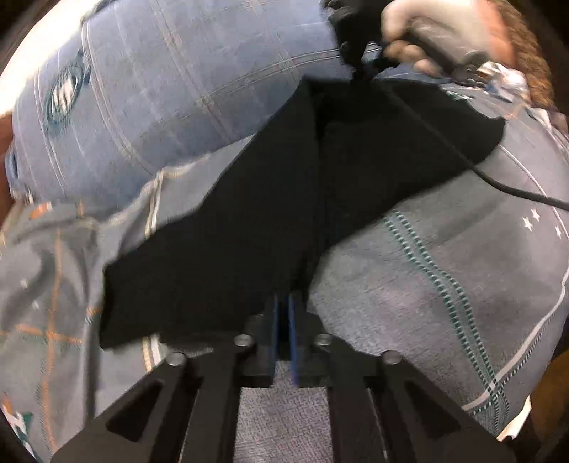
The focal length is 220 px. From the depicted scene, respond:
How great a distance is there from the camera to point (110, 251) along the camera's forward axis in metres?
0.243

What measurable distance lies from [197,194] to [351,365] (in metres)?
0.246

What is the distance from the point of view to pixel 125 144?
0.279 metres

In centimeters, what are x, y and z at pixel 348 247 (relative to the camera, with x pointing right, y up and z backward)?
(4.6, -0.6, -15.0)

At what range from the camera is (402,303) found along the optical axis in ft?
0.390

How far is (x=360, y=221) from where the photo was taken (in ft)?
0.512

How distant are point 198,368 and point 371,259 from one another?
0.403 feet

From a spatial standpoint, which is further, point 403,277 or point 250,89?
point 250,89

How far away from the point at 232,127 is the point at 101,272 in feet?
1.042

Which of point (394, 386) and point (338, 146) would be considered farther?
point (338, 146)

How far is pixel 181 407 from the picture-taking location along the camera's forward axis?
48mm

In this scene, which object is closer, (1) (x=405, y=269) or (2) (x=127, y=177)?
(1) (x=405, y=269)

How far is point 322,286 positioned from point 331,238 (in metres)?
0.037

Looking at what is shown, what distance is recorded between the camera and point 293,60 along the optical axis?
0.980 ft

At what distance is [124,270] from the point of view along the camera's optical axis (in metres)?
0.189

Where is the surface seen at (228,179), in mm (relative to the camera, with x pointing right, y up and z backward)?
(-53, 58, -202)

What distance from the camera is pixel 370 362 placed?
6.7 cm

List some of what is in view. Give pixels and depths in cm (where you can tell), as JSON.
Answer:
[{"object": "black cable", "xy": [501, 187]}, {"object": "black pants", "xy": [285, 199], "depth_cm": 17.2}, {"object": "grey patterned bedsheet", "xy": [444, 285], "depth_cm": 11.5}]
